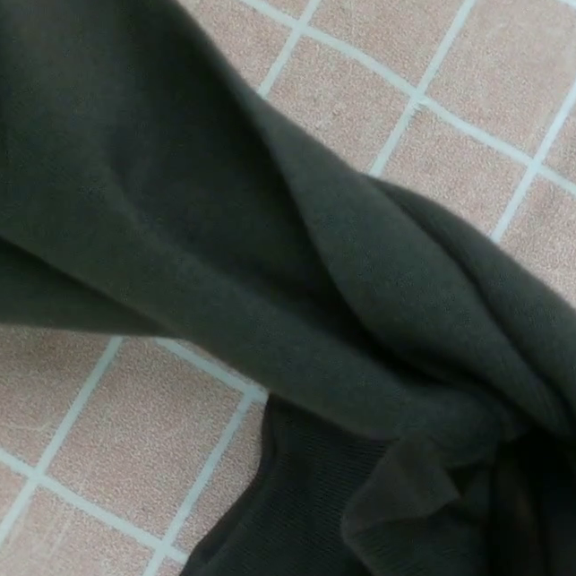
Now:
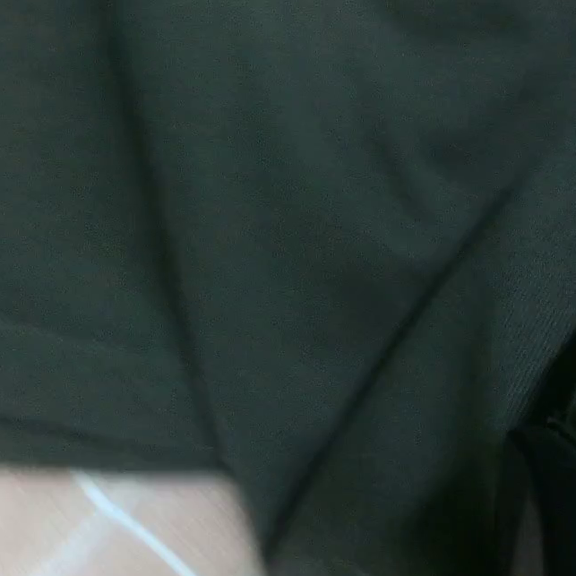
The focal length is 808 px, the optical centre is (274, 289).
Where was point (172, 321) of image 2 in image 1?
out of view
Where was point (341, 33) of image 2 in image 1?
out of view
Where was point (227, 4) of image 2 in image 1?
out of view
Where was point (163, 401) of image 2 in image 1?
out of view
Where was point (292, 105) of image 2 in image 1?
out of view
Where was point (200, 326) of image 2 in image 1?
out of view
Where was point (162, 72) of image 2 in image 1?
out of view
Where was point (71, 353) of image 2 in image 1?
out of view
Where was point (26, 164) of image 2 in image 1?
out of view
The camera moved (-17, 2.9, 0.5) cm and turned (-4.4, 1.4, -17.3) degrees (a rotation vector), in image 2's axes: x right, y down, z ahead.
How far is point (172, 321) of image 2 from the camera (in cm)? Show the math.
In image 1: out of view, so can't triangulate
Depth ~ 19.6 cm
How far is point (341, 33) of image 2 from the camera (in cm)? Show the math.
In image 1: out of view, so can't triangulate
Depth ~ 19.9 cm
